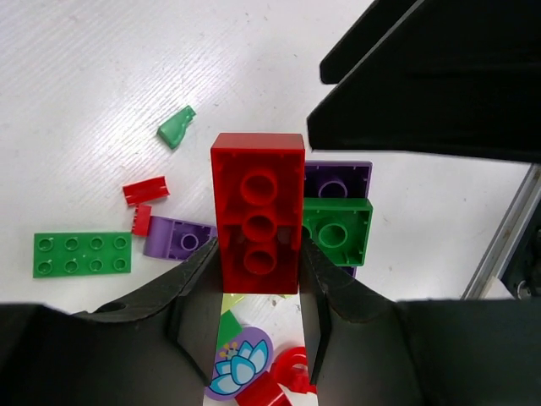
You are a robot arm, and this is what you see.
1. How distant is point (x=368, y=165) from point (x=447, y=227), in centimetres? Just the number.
32.1
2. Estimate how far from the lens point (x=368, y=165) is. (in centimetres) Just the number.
14.3
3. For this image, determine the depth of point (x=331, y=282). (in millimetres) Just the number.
91
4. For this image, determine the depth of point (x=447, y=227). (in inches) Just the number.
16.1
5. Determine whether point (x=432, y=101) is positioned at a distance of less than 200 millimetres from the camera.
yes
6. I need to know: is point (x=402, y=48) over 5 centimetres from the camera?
yes
